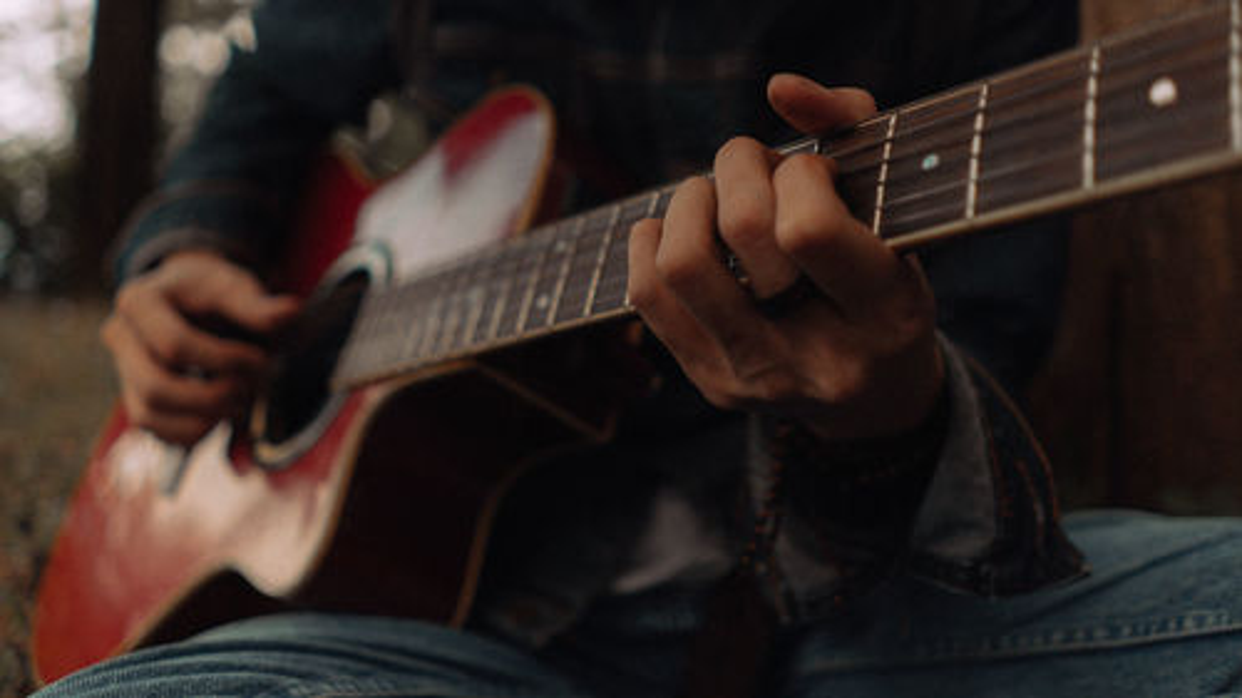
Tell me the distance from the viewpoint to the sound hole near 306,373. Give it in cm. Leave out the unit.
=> 57.3
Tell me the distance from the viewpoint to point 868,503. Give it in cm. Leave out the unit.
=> 41.2
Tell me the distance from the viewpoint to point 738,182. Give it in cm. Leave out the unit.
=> 33.4
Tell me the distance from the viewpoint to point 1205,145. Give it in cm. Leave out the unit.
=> 27.0
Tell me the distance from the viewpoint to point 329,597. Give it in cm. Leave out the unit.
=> 50.7
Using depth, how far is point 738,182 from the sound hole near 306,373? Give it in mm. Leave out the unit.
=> 311
